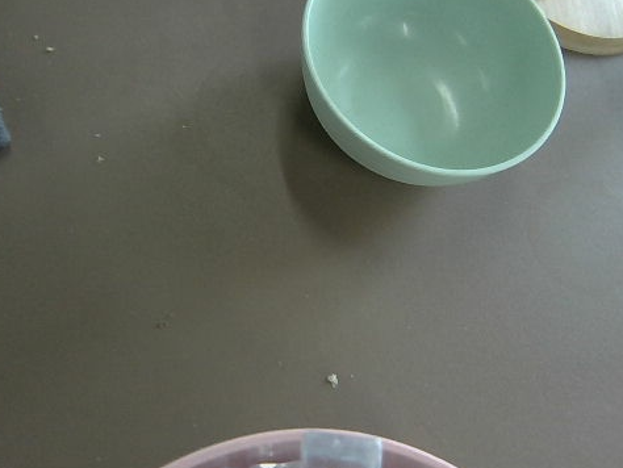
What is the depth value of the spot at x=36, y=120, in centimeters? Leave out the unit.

29.7

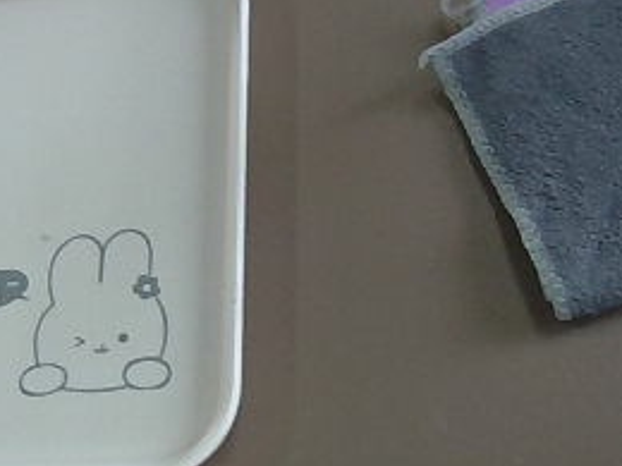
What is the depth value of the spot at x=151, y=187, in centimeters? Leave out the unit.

42.4

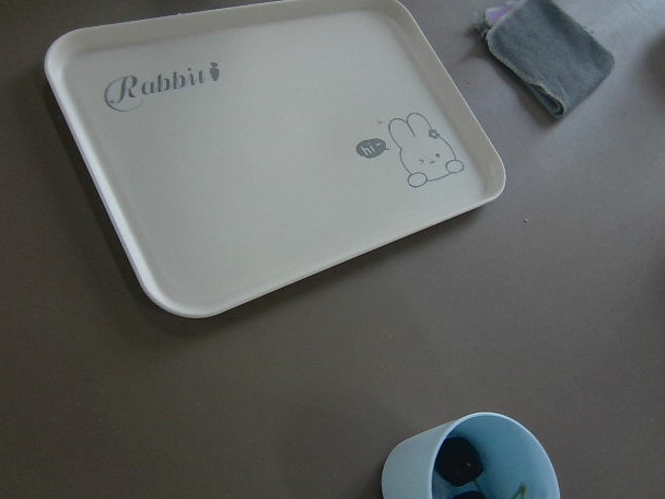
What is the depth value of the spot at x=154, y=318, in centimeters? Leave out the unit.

31.2

